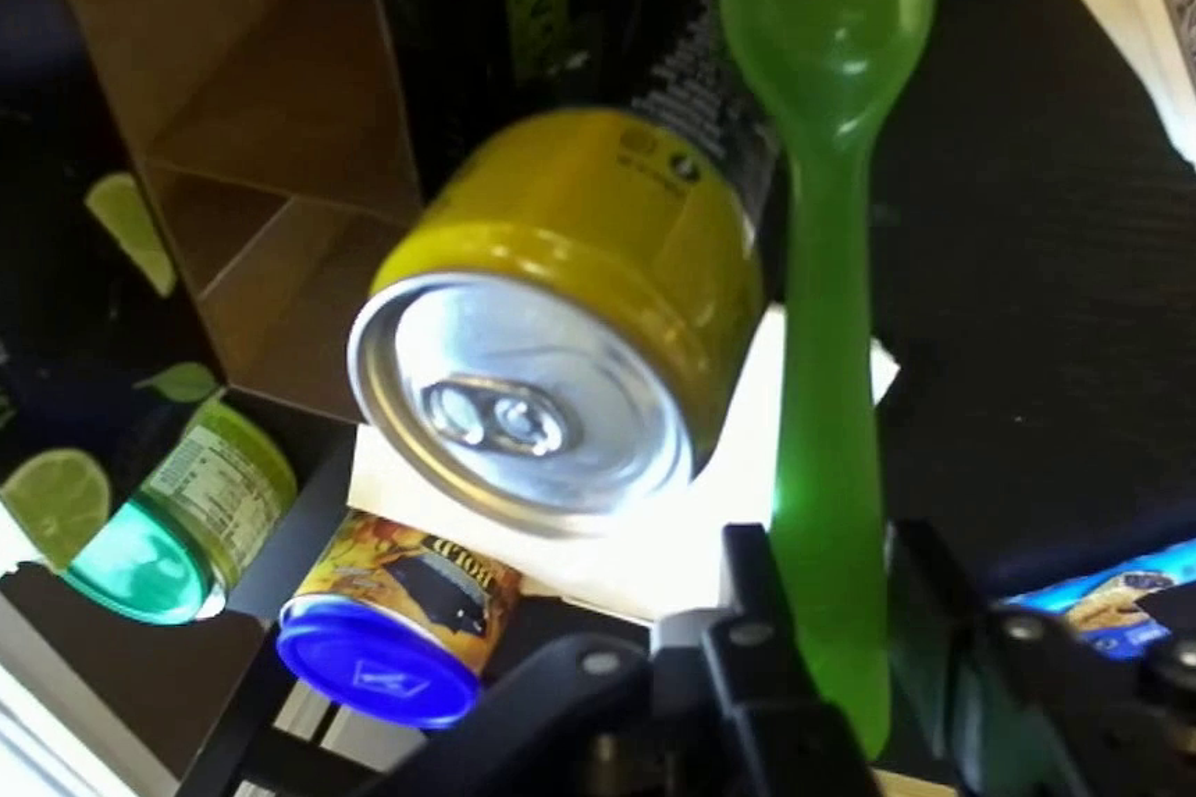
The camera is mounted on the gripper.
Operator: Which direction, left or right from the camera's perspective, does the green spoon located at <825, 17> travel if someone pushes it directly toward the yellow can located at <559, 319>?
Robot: left
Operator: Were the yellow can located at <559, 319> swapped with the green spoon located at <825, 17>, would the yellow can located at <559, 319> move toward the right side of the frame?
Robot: yes
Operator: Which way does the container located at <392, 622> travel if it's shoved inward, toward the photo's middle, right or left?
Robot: right
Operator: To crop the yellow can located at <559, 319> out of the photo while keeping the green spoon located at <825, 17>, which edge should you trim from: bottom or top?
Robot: bottom
